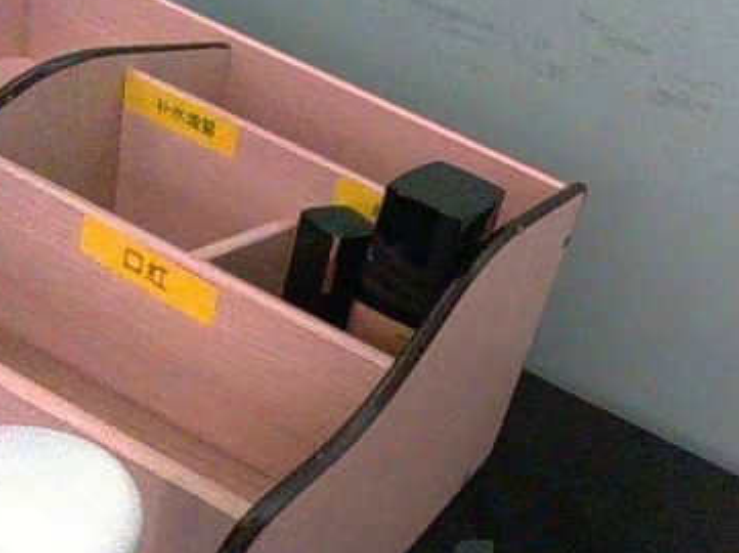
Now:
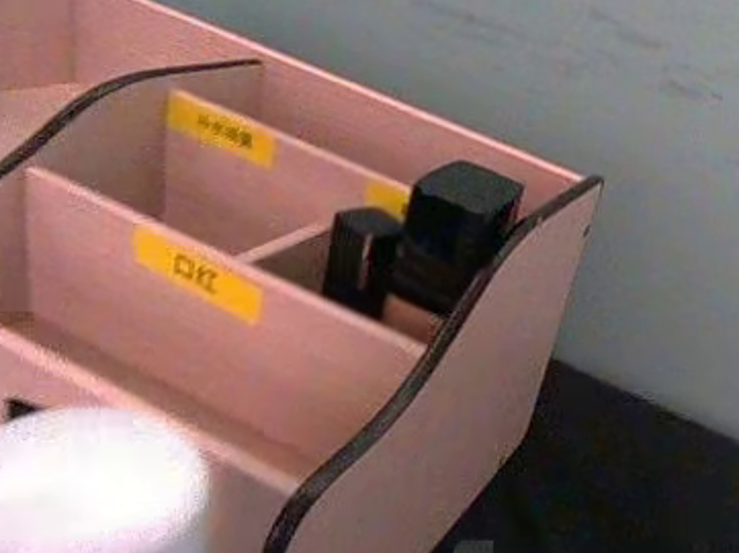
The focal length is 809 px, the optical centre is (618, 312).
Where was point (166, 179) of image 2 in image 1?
[119, 165]
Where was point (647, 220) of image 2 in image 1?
[627, 231]
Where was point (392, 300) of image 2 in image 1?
[358, 306]
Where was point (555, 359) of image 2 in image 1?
[527, 373]
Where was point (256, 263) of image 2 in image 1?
[213, 260]
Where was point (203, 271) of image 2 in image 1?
[154, 266]
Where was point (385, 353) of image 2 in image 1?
[350, 363]
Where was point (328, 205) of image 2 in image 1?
[294, 202]
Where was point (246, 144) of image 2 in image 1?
[208, 132]
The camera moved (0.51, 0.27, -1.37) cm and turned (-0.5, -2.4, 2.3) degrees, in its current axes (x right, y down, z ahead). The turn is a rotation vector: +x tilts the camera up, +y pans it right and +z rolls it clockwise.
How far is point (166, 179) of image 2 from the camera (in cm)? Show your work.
In image 1: (119, 165)
Lens distortion: small
Without the rotation = (119, 165) rotated by (0.5, 2.4, -2.3) degrees = (158, 180)
Disparity in x = 158 - 166 = -8 px, too small to triangulate
Depth ≈ 32.9 cm
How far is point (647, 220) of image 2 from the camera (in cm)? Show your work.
In image 1: (627, 231)
Lens distortion: small
Without the rotation = (627, 231) rotated by (0.5, 2.4, -2.3) degrees = (658, 223)
Disparity in x = 658 - 647 = 11 px
Pixels from centre = 658 - 618 = 40 px
Depth = (focal length * move right - pixels from centre * move ahead) / disparity = (809 * 0.51 - 40 * (-1.37)) / 11 = (412.59 - (-54.8)) / 11 = 467.39 / 11 = 42.5 cm
